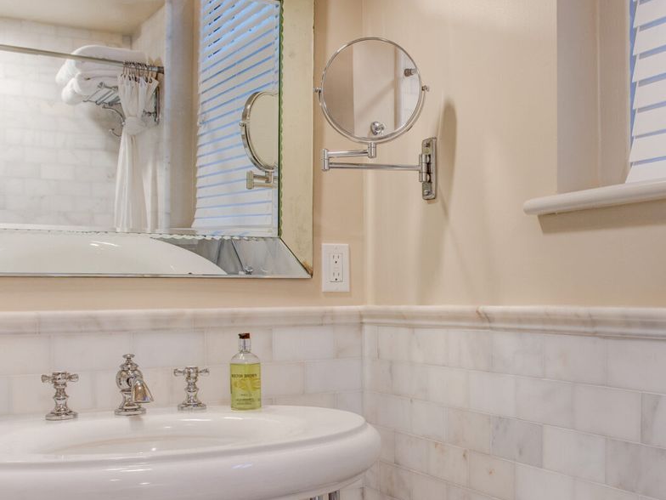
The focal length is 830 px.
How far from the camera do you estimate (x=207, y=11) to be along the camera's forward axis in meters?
2.00

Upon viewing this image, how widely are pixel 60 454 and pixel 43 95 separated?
0.73m

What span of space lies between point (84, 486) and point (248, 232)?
901 millimetres

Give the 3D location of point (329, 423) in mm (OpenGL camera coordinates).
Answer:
(-2, -328, -1561)

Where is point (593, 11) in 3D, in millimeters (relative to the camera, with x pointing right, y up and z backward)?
(484, 441, -1501)

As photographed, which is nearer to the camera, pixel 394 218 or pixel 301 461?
pixel 301 461

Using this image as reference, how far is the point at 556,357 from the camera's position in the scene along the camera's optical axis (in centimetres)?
141

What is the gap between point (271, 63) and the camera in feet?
6.74

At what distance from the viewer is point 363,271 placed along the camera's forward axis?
2.11 m

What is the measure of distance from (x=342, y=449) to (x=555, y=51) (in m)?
0.79

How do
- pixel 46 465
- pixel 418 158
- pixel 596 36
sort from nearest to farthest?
pixel 46 465
pixel 596 36
pixel 418 158

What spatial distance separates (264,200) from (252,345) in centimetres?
34

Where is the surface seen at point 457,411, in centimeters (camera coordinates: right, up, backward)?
(26, -34, -169)

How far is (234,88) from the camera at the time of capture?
6.59ft

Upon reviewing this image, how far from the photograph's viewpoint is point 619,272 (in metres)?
1.30

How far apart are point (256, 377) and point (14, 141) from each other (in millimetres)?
682

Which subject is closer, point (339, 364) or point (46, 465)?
point (46, 465)

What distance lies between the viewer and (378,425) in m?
2.02

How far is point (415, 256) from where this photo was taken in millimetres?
1907

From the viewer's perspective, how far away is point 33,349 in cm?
180

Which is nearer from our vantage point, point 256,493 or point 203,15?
point 256,493

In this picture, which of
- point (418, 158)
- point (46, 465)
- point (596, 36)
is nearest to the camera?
point (46, 465)

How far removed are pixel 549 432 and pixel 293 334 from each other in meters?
0.76
